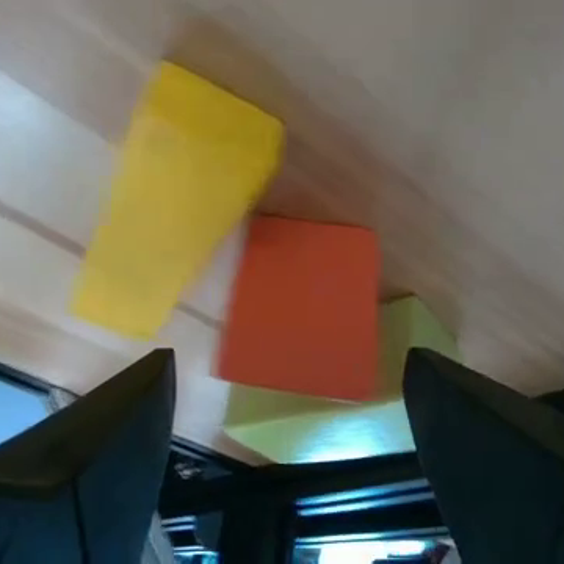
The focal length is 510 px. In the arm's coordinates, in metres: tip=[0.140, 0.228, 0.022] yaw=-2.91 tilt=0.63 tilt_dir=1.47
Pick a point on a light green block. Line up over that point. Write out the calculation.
Light green block: at (422, 336)
Spot straight below the gripper: (290, 372)
Offset right in the image ≈ 0.032 m
Offset up in the image ≈ -0.017 m (measured parallel to the ground, though from here the point appears above the landing spot)
Image right, in the arm's axes = (cos(yaw), sin(yaw)) = (cos(-2.91), sin(-2.91)) = (-0.973, -0.230)
Image up, in the arm's axes = (-sin(yaw), cos(yaw)) = (0.230, -0.973)
Move = offset right * image right + offset up * image up = 0.032 * (-0.973, -0.230) + (-0.017) * (0.230, -0.973) = (-0.035, 0.009) m
Target = tip + move = (0.140, 0.228) + (-0.035, 0.009) = (0.105, 0.237) m
Distance to move = sqrt((-0.035)^2 + 0.009^2) = 0.036 m
Already lined up (within 0.02 m)? 0.036 >= 0.02, so no
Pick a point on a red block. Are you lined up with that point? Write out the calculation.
Red block: at (303, 307)
Spot straight below the gripper: (290, 372)
Offset right in the image ≈ 0.001 m
Offset up in the image ≈ 0.007 m
Image right, in the arm's axes = (cos(yaw), sin(yaw)) = (cos(-2.91), sin(-2.91)) = (-0.973, -0.230)
Image up, in the arm's axes = (-sin(yaw), cos(yaw)) = (0.230, -0.973)
Move = offset right * image right + offset up * image up = 0.001 * (-0.973, -0.230) + 0.007 * (0.230, -0.973) = (0.001, -0.007) m
Target = tip + move = (0.140, 0.228) + (0.001, -0.007) = (0.141, 0.221) m
Distance to move = sqrt(0.001^2 + (-0.007)^2) = 0.007 m
Lined up (within 0.02 m)? 0.007 < 0.02, so yes
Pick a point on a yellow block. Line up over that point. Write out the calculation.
Yellow block: at (177, 198)
Spot straight below the gripper: (290, 372)
Offset right in the image ≈ -0.027 m
Offset up in the image ≈ 0.029 m
Image right, in the arm's axes = (cos(yaw), sin(yaw)) = (cos(-2.91), sin(-2.91)) = (-0.973, -0.230)
Image up, in the arm's axes = (-sin(yaw), cos(yaw)) = (0.230, -0.973)
Move = offset right * image right + offset up * image up = -0.027 * (-0.973, -0.230) + 0.029 * (0.230, -0.973) = (0.033, -0.022) m
Target = tip + move = (0.140, 0.228) + (0.033, -0.022) = (0.173, 0.206) m
Distance to move = sqrt(0.033^2 + (-0.022)^2) = 0.040 m
Already lined up (within 0.02 m)? 0.040 >= 0.02, so no
